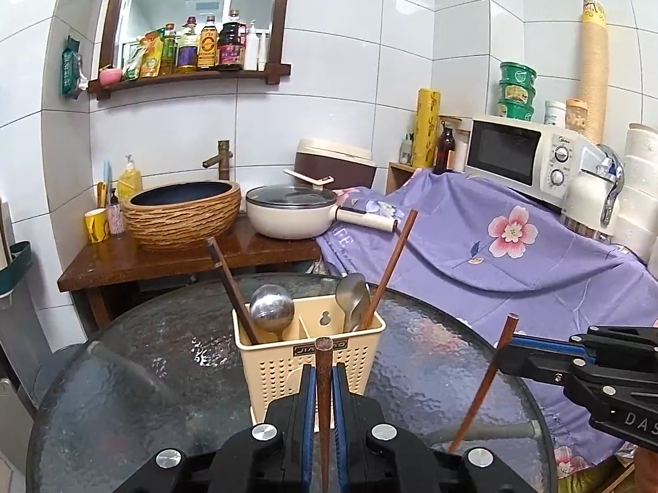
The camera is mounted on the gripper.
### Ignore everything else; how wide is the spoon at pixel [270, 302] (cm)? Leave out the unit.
5.0

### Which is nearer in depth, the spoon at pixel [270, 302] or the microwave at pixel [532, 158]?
spoon

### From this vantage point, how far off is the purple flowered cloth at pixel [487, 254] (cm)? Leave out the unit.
82.4

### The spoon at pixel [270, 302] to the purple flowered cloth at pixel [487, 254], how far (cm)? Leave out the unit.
74.3

